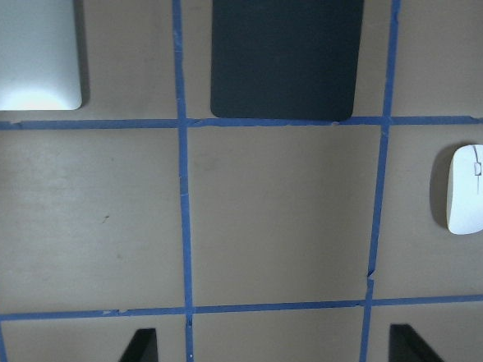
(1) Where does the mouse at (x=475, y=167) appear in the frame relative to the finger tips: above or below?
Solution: above
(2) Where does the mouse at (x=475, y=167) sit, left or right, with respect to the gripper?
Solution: right
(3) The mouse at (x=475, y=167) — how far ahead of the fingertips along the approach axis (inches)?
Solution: 11.8 in
